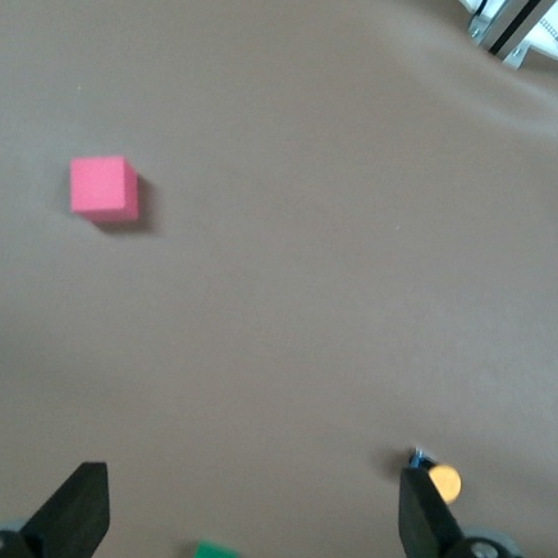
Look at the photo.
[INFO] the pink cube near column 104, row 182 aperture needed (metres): 0.07
